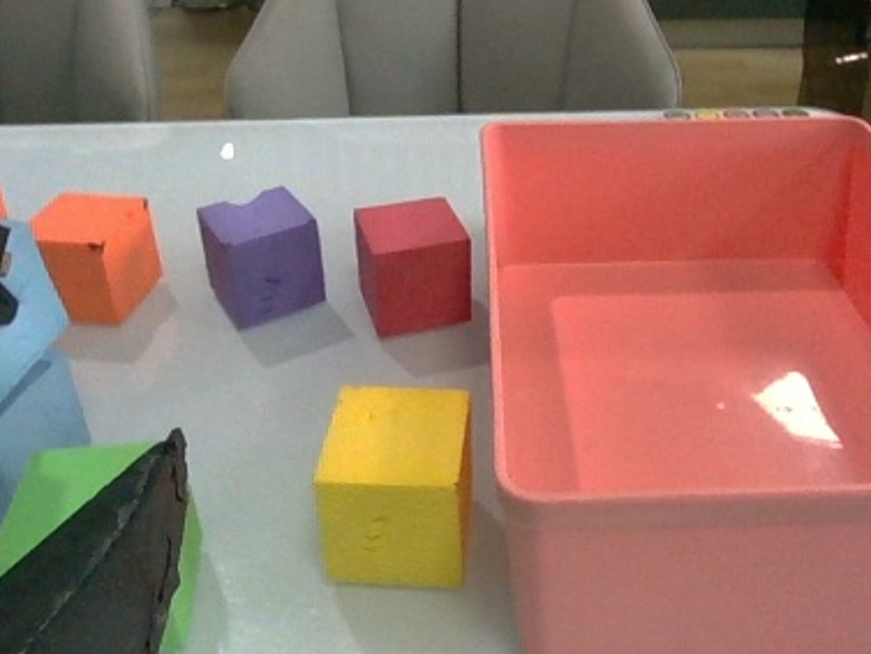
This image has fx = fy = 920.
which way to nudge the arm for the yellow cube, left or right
Left!
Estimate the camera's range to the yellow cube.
It's about 38.7cm away.
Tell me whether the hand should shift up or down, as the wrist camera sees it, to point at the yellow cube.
Down, in the image.
